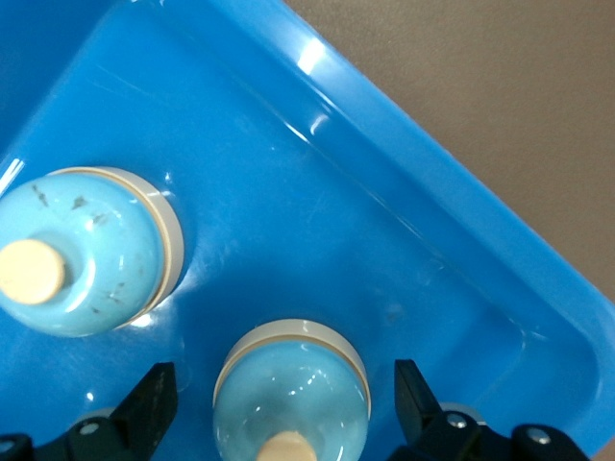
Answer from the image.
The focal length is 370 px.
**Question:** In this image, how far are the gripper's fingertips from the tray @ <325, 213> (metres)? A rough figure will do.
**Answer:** 0.07 metres

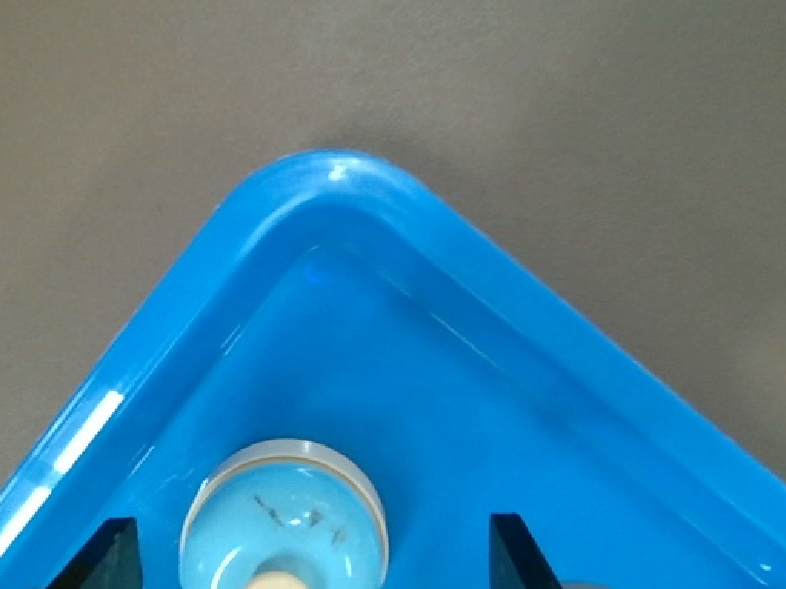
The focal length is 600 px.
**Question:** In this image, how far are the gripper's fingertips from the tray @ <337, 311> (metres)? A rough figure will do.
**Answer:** 0.07 metres

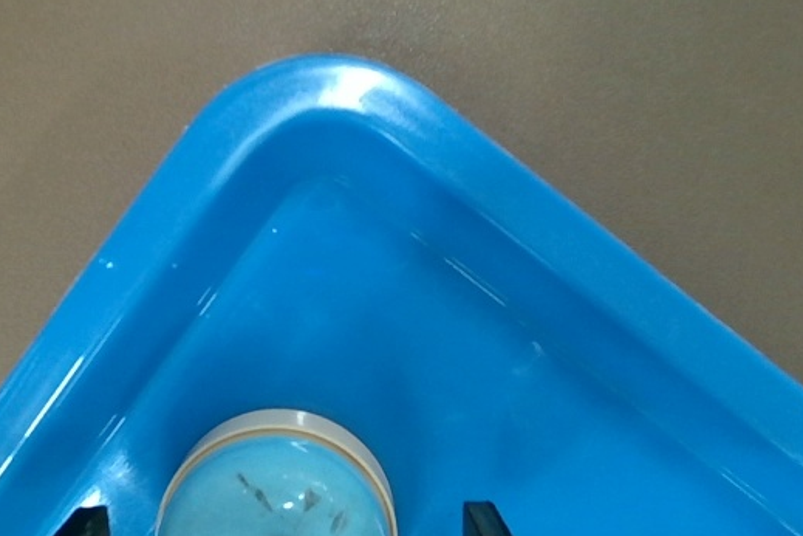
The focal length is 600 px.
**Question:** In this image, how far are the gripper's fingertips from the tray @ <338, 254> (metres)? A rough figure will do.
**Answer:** 0.07 metres

